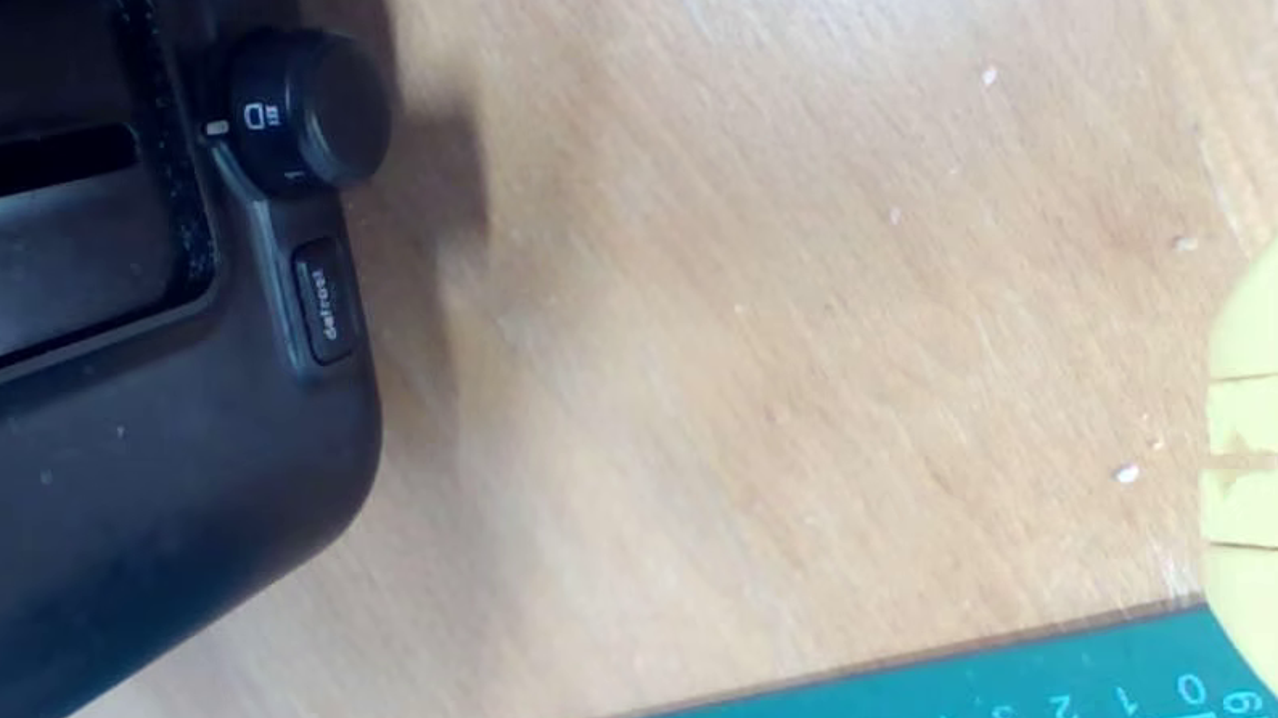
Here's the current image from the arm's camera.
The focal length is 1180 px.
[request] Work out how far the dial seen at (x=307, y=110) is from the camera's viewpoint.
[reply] The dial seen at (x=307, y=110) is at a depth of 25.9 cm.
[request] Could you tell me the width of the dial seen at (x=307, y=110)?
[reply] The width of the dial seen at (x=307, y=110) is 3.8 cm.
